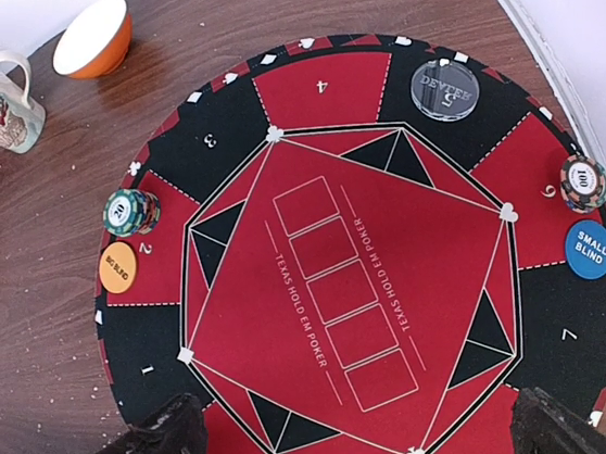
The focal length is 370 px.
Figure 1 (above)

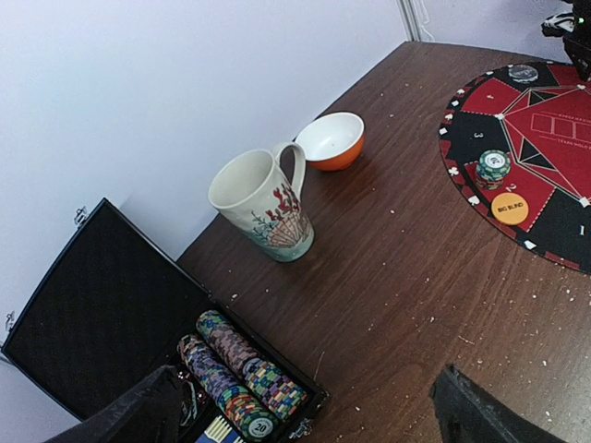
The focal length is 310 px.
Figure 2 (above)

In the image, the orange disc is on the right.
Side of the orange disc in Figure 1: left.
